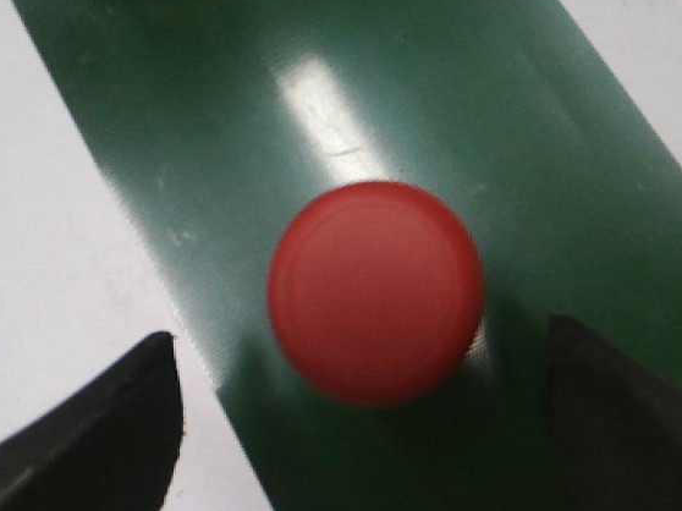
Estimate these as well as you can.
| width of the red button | 0.040 metres. |
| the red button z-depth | 0.108 metres. |
